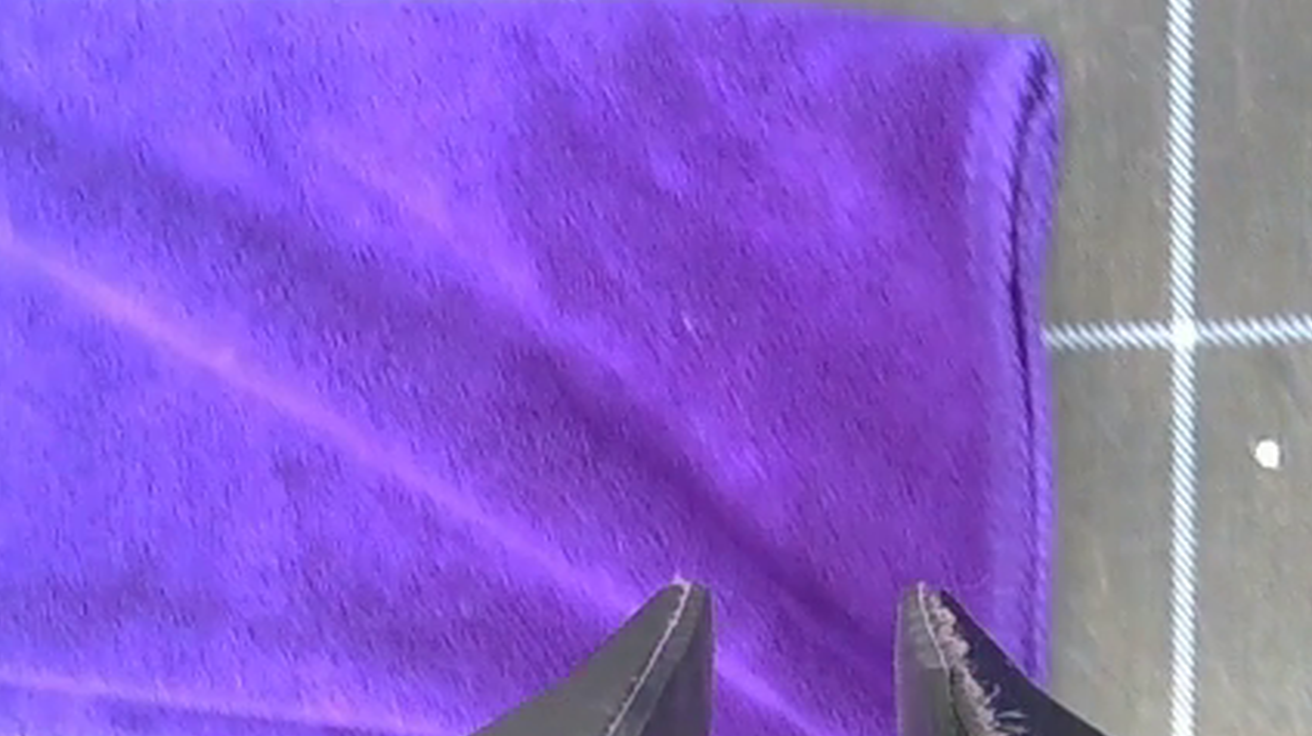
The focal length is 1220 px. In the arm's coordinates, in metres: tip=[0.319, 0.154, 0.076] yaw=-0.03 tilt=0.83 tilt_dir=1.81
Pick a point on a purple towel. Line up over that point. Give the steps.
Purple towel: at (304, 357)
Spot straight below the gripper: (898, 560)
Gap right in the image ≈ -0.114 m
Gap up in the image ≈ 0.034 m
Image right, in the arm's axes = (cos(yaw), sin(yaw)) = (cos(-0.03), sin(-0.03)) = (1.000, -0.030)
Image up, in the arm's axes = (-sin(yaw), cos(yaw)) = (0.030, 1.000)
Move = gap right * image right + gap up * image up = -0.114 * (1.000, -0.030) + 0.034 * (0.030, 1.000) = (-0.113, 0.037) m
Target = tip + move = (0.319, 0.154) + (-0.113, 0.037) = (0.206, 0.191) m
Length of the move = sqrt((-0.113)^2 + 0.037^2) = 0.119 m
Lined up before moving (within 0.02 m)? 0.119 >= 0.02, so no
